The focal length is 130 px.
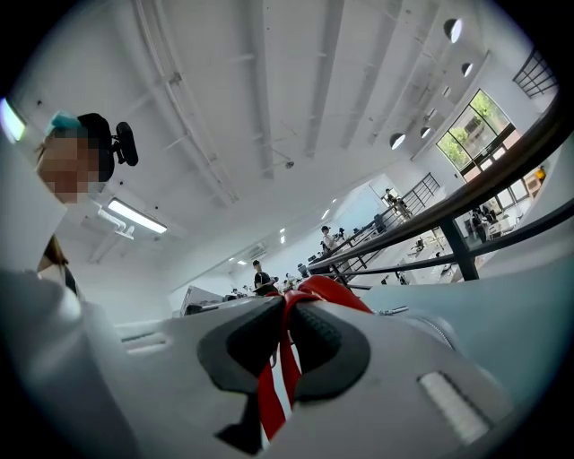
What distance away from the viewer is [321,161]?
447.4 centimetres

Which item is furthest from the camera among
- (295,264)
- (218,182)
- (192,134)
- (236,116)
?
(295,264)

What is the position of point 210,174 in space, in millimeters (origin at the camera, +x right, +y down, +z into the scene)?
(-1560, -1131, 2489)

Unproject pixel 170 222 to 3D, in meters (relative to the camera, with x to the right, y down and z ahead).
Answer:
(-2.909, -0.161, 2.839)

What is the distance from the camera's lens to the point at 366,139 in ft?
14.799

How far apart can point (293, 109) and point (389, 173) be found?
16.168 ft

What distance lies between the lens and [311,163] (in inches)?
174.89

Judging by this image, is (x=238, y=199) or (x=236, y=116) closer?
(x=236, y=116)

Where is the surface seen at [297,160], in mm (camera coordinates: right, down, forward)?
(358, -2202, 4051)

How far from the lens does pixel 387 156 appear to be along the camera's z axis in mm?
4911

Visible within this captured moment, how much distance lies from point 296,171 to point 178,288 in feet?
16.425

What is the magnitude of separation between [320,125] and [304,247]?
5443 millimetres

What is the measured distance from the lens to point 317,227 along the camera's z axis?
7416 mm

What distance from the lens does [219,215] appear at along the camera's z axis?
3.709 metres

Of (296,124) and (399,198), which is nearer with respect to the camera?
(296,124)

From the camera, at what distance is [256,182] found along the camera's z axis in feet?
12.982

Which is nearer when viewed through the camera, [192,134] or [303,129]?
[192,134]

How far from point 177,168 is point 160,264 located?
2992 mm

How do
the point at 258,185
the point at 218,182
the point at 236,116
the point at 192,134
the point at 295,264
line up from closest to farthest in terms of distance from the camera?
the point at 192,134, the point at 236,116, the point at 218,182, the point at 258,185, the point at 295,264

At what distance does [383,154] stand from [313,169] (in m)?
3.753

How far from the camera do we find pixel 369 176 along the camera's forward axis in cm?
441.0

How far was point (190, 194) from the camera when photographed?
108.23 inches

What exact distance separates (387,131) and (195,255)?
872.0cm
